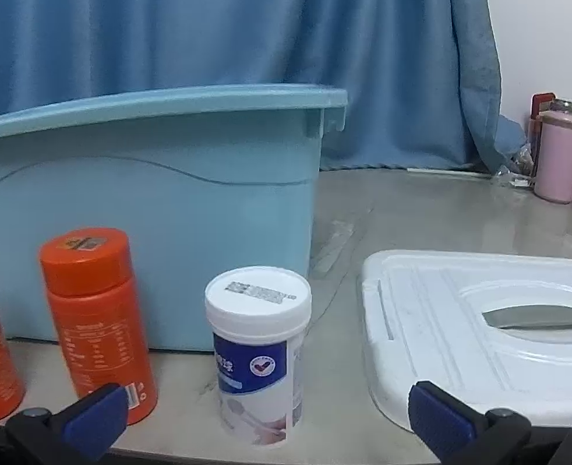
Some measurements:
What distance separates the pink flask at (558,155) from the camera?
A) 301 millimeters B) 655 millimeters C) 444 millimeters
B
Would you say the white jar at (258,353) or the worktop at (422,207) is farther from the camera?
A) the white jar B) the worktop
B
What's the camera's distance to the white lid at (532,324)?
A) 294 millimeters B) 525 millimeters
A
Please tell me the depth of the light blue bin at (198,232) as seen from the camera.
A) 1040 millimeters B) 638 millimeters C) 391 millimeters D) 240 millimeters
D
If you measured straight from the worktop at (422,207) to the white jar at (258,353) with a ruler, what would you get?
A) 893 millimeters B) 479 millimeters
B
